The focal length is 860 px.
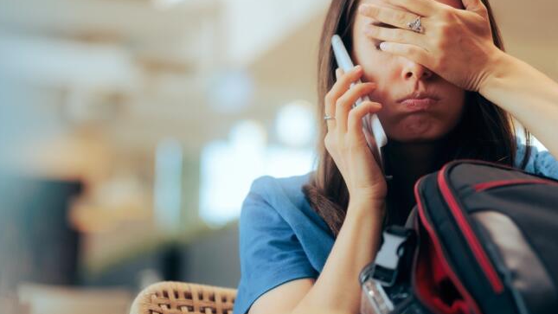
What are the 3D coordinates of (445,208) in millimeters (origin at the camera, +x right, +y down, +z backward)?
(151, 46, -778)

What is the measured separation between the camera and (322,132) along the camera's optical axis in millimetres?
1229

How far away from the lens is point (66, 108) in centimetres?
1047

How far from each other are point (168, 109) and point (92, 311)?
257 inches

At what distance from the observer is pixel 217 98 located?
8.96 metres

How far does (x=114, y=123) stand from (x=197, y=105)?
1039 mm

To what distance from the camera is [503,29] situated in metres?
6.81

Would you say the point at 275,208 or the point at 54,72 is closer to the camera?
the point at 275,208

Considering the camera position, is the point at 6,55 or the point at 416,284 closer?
the point at 416,284

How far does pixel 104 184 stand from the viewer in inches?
473

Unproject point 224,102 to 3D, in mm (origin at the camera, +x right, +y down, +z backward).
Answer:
(-565, -564, -8862)

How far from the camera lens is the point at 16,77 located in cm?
894

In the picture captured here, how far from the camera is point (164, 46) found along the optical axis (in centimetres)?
945

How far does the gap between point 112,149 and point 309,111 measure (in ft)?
13.1

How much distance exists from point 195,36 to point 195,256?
282 cm

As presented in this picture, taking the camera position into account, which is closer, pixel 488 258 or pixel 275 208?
pixel 488 258

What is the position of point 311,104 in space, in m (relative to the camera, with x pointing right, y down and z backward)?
(0.33, -0.54, -8.74)

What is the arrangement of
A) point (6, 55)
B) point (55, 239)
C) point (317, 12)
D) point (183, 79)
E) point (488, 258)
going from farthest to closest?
point (55, 239) → point (183, 79) → point (6, 55) → point (317, 12) → point (488, 258)

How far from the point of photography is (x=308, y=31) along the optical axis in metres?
6.71

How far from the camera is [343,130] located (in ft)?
3.47

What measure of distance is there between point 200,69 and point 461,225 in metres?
8.61

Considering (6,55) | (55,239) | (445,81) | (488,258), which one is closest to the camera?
(488,258)

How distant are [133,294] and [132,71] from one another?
2.31m
